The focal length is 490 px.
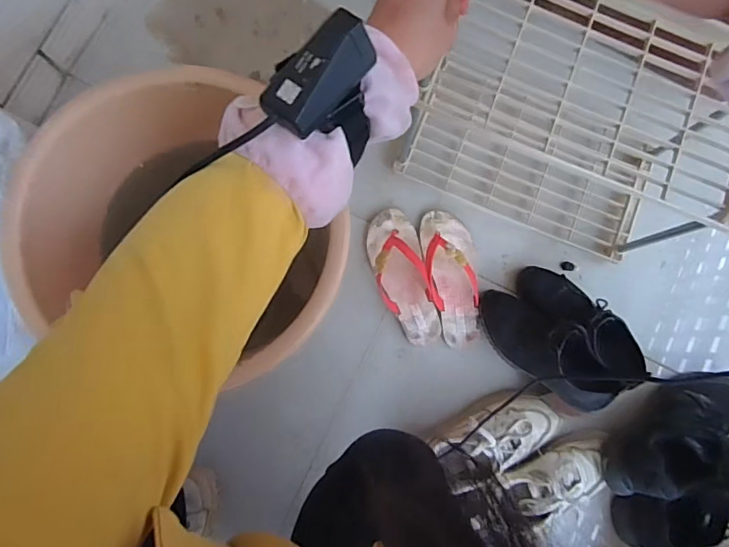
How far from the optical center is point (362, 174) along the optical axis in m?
0.816

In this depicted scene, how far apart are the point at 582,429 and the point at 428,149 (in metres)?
0.529

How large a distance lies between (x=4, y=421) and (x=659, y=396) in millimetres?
855

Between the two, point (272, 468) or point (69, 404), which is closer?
point (69, 404)

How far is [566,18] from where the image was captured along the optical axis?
0.585 m

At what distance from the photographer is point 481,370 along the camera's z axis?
2.586ft

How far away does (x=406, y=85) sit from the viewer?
330 mm

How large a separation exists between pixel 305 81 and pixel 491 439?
58.0 centimetres

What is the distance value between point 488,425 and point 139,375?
598 mm

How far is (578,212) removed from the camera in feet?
2.710

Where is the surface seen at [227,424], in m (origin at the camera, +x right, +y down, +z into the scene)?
(-0.215, 0.241, 0.799)

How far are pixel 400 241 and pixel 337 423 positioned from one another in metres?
0.310

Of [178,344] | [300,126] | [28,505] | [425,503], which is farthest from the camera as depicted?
[425,503]

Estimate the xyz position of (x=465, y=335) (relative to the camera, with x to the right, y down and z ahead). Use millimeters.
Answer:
(169, 103, 800)

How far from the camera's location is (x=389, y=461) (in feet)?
1.666

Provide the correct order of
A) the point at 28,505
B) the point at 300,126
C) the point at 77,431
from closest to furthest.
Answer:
the point at 28,505 → the point at 77,431 → the point at 300,126

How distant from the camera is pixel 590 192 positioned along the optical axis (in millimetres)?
826

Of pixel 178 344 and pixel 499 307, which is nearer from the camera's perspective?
pixel 178 344

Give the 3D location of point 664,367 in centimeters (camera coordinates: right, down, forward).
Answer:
(50.1, 15.6, 77.5)

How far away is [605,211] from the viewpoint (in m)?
0.832

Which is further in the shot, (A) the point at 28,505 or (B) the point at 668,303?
(B) the point at 668,303

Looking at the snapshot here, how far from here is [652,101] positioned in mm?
613

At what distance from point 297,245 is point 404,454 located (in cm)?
29.4
